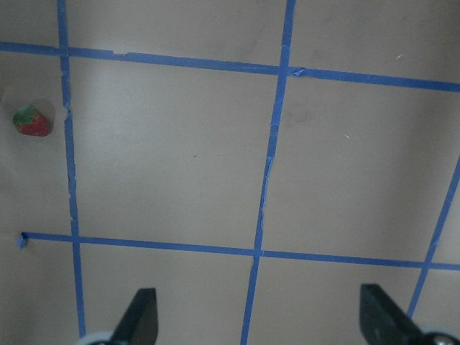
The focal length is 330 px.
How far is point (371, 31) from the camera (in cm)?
36.0
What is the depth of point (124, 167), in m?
0.409
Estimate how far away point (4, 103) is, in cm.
38.2
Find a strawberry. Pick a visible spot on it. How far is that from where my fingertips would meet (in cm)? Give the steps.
Where the fingertips would meet: at (256, 293), depth ≈ 16.0 cm
Strawberry: at (29, 122), depth ≈ 36.2 cm
Forward = object depth − fingertip depth = 36.2 − 16.0 = 20.2 cm
Right of the fingertips ≈ -23.1 cm
Down from the fingertips ≈ -11.3 cm
Straight-line distance = √(forward² + right² + down²) = √(20.2² + (-23.1)² + (-11.3)²) = 32.7 cm
